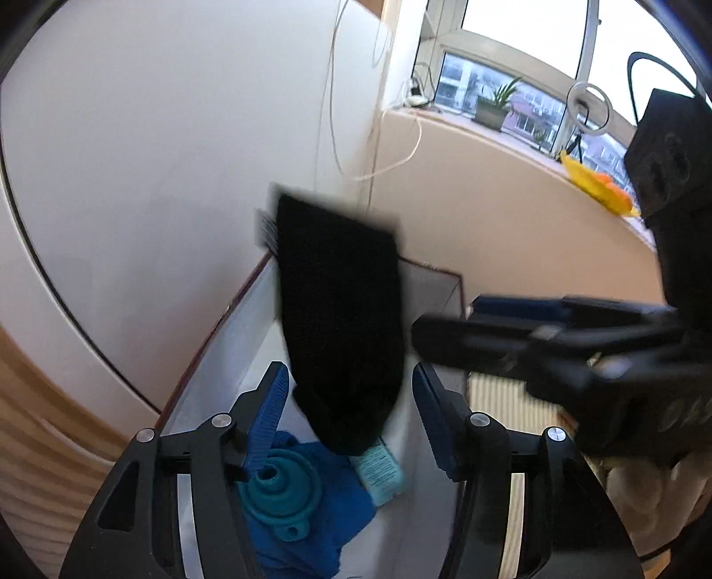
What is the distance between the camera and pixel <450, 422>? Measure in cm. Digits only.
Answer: 7.6
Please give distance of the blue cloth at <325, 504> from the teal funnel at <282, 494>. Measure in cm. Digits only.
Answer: 3.6
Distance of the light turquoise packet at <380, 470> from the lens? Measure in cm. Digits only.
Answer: 18.6
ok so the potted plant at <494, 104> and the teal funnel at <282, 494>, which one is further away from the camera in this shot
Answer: potted plant
